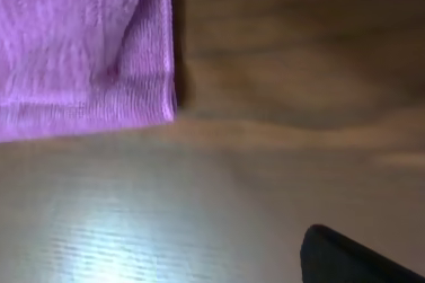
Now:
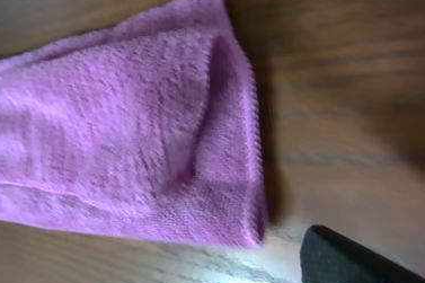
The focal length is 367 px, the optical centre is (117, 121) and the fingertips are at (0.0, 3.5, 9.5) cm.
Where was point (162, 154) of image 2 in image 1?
[102, 43]
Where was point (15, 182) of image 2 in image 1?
out of view
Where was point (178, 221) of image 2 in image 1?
[107, 109]
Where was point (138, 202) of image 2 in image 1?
[77, 89]
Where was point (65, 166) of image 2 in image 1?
out of view
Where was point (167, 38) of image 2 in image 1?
out of view
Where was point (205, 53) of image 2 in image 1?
out of view
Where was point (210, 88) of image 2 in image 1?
out of view
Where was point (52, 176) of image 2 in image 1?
out of view
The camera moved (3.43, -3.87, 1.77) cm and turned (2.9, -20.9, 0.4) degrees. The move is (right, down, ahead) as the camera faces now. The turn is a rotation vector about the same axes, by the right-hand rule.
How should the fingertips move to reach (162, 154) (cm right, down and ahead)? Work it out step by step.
Same point in image 1: (102, 43)
Lens distortion: small
Without the rotation = (102, 43) rotated by (-2.9, 20.9, -0.4) degrees = (239, 58)
Parallax in y = 58 − 154 = -96 px
Pixels from centre = 58 − 121 = -63 px
Depth = (focal length × move down − pixels from centre × move ahead) ÷ parallax = (367 × (-3.87) − (-63) × 1.77) ÷ (-96) = (-1420.29 − (-111.51)) ÷ (-96) = -1308.78 ÷ (-96) = 13.6 cm
Right of the camera = (x − centre x) × depth ÷ focal length = (162 − 117) × 13.6 ÷ 367 = 1.7 cm
Down from the camera = (y − centre y) × depth ÷ focal length = (154 − 121) × 13.6 ÷ 367 = 1.2 cm
From the fingertips = (right, down, depth) − fingertips = (1.7, 1.2, 13.6) − (0.0, 3.5, 9.5) = (1.7, -2.3, 4.1) cm
Between the fingers? no
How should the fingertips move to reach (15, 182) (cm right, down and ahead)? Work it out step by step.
Same point in image 1: out of view, so can't triangulate
Depth by eye ≈ 23.7 cm
Right of the camera = (x − centre x) × depth ÷ focal length = (15 − 117) × 23.7 ÷ 367 = -6.6 cm
Down from the camera = (y − centre y) × depth ÷ focal length = (182 − 121) × 23.7 ÷ 367 = 3.9 cm
From the fingertips = (right, down, depth) − fingertips = (-6.6, 3.9, 23.7) − (0.0, 3.5, 9.5) = (-6.6, 0.4, 14.2) cm
Between the fingers? no
